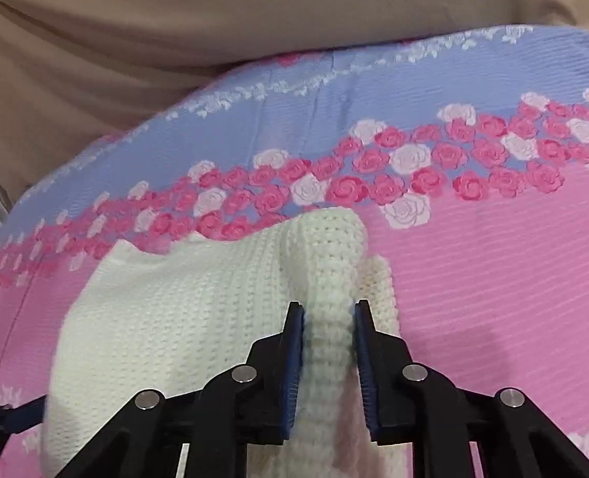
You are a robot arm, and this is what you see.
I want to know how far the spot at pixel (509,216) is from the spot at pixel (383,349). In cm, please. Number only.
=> 17.1
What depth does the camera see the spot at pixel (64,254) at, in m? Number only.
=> 0.376
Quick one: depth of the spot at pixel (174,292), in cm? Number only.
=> 18.8
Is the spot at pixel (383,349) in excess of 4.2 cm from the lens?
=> yes
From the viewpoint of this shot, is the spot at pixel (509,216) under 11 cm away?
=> no
